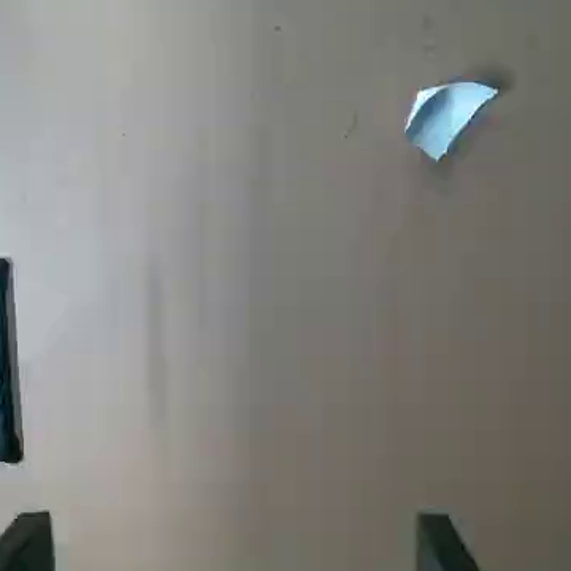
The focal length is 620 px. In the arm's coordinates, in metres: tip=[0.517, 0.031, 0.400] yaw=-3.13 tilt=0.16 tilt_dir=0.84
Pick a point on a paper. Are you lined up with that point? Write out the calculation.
Paper: at (441, 111)
Spot straight below the gripper: (315, 261)
Gap right in the picture ≈ 0.101 m
Gap up in the picture ≈ 0.124 m
Picture right, in the arm's axes = (cos(yaw), sin(yaw)) = (cos(-3.13), sin(-3.13)) = (-1.000, -0.012)
Picture up, in the arm's axes = (-sin(yaw), cos(yaw)) = (0.012, -1.000)
Move = gap right × picture right + gap up × picture up = 0.101 × (-1.000, -0.012) + 0.124 × (0.012, -1.000) = (-0.100, -0.125) m
Goal = tip + move = (0.517, 0.031) + (-0.100, -0.125) = (0.417, -0.094) m
Distance to move = √((-0.100)² + (-0.125)²) = 0.160 m
Lined up (within 0.02 m)? 0.160 ≥ 0.02, so no
